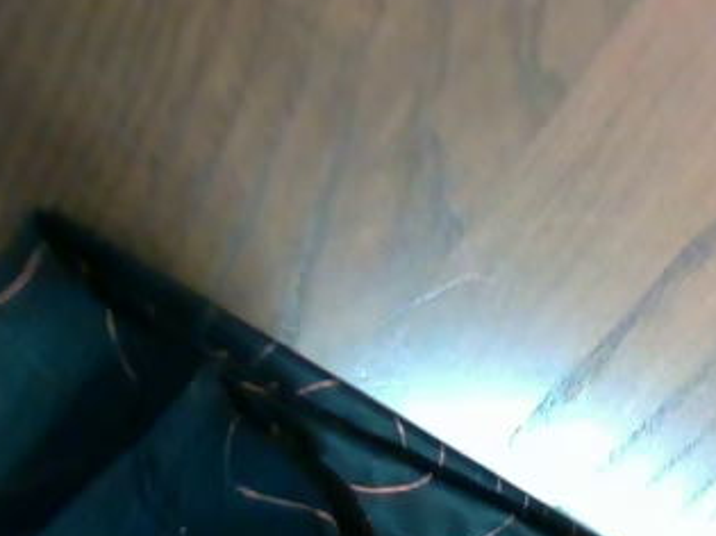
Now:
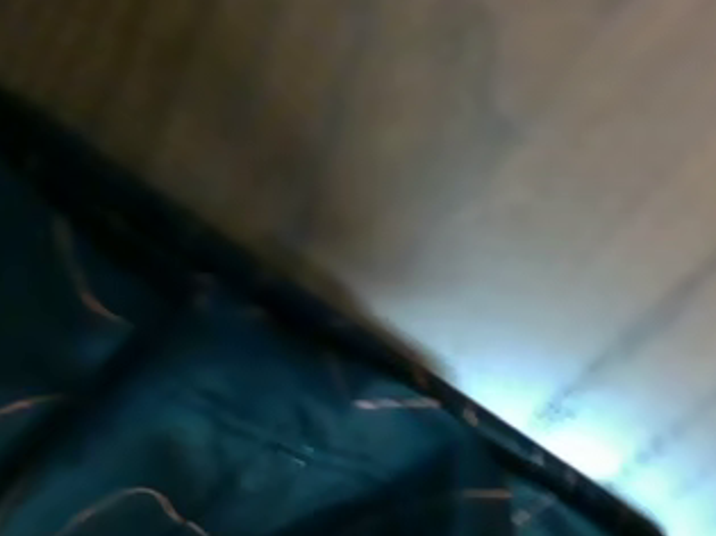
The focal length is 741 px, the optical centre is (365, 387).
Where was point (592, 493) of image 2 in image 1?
[544, 513]
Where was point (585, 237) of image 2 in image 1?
[525, 304]
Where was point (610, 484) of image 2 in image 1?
[560, 503]
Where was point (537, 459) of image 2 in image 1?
[497, 488]
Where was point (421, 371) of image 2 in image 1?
[401, 421]
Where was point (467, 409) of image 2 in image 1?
[440, 450]
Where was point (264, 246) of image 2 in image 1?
[270, 324]
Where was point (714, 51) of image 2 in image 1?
[615, 158]
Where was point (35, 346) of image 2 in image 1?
[87, 412]
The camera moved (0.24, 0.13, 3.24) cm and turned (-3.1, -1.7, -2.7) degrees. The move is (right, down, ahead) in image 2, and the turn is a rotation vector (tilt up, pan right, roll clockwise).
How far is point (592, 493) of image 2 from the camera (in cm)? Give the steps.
Match in image 1: (544, 513)
Lens distortion: small
With the camera's turn undone = (544, 513) rotated by (3.1, 1.7, 2.7) degrees = (561, 482)
Disparity in x = 561 - 592 = -31 px
Pixels from centre = 561 - 365 = 196 px
Depth = (focal length * move right - pixels from centre * move ahead) / disparity = (741 * 0.24 - 196 * 3.24) / (-31) = (177.84 - 635.04) / (-31) = -457.2 / (-31) = 14.7 cm
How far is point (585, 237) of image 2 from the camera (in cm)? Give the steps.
Match in image 1: (525, 304)
Lens distortion: small
With the camera's turn undone = (525, 304) rotated by (3.1, 1.7, 2.7) degrees = (554, 271)
Disparity in y = 271 - 237 = 34 px
Pixels from centre = 271 - 387 = -116 px
Depth = (focal length * move down - pixels from centre * move ahead) / disparity = (741 * 0.13 - (-116) * 3.24) / 34 = (96.33 - (-375.84)) / 34 = 472.17 / 34 = 13.9 cm
